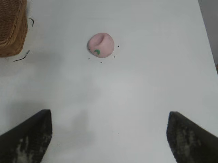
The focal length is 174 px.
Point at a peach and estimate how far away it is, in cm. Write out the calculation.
Pixel: (101, 45)
Endpoints: (92, 36), (110, 54)
Size in the image = √((110 - 92)² + (54 - 36)²) = 25 px
Actual size ≈ 6.4 cm
Distance = focal length × actual size / size in the image = 174 × 6.4 / 25 = 44.5 cm
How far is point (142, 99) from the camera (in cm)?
40.5
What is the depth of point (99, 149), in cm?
36.5
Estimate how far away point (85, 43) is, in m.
0.47
